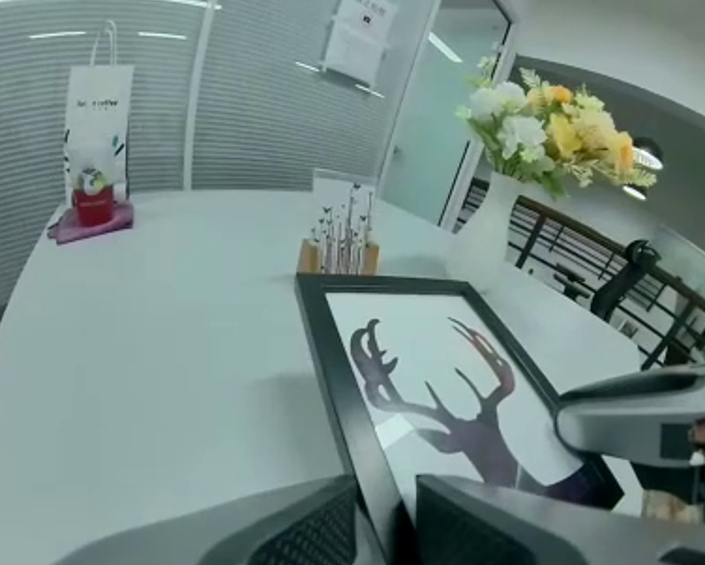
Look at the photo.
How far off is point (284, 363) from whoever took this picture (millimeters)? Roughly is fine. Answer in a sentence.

The depth is 237mm.

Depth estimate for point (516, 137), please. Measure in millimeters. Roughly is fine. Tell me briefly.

323mm.

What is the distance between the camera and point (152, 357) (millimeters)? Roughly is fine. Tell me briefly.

Maybe 210mm.

